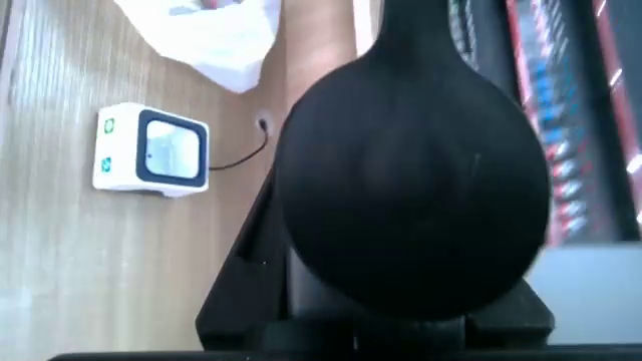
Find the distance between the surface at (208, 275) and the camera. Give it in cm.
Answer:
46.2
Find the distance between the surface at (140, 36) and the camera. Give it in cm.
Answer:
43.0
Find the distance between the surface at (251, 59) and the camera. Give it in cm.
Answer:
57.6
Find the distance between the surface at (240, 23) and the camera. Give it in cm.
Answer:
50.0
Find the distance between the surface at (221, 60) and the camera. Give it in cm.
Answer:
51.5
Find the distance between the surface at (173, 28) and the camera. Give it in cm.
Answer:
42.9
